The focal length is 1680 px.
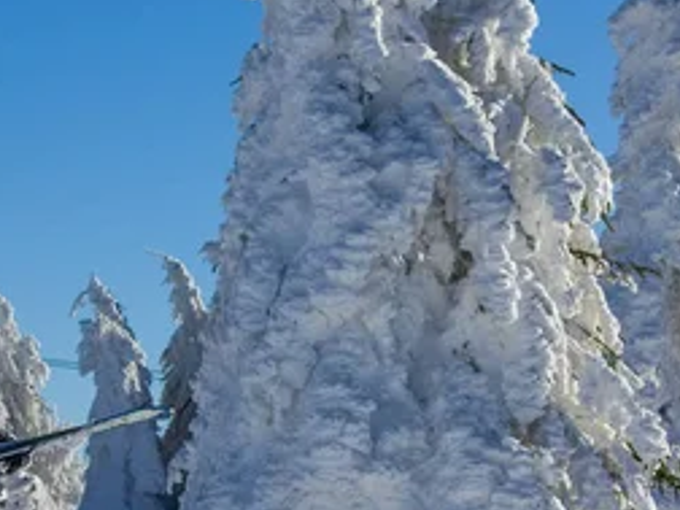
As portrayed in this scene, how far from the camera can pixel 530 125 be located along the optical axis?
11.4 m

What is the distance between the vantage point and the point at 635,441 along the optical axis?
10478 millimetres

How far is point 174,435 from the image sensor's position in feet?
145

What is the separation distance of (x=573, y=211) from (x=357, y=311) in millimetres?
1570

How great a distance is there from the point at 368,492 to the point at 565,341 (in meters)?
1.67

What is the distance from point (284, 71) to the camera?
10839 mm

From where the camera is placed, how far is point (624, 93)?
65.7 ft

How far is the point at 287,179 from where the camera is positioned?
1061 cm

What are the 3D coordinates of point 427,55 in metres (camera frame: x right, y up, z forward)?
(0.55, 1.25, 10.60)

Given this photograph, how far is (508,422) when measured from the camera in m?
9.89

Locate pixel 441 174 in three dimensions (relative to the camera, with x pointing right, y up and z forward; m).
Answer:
(0.63, 0.50, 10.46)

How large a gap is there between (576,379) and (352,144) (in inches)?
81.6

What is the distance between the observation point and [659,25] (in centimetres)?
1999

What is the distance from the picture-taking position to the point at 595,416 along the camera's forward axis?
34.7 feet

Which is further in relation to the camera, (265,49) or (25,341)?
(25,341)

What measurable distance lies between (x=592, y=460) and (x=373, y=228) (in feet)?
6.29

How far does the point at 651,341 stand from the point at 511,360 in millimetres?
9054

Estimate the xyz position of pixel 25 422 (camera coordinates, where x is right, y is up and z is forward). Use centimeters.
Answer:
(-1112, -592, 5926)

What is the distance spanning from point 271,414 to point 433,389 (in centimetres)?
100

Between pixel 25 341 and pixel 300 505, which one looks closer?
pixel 300 505
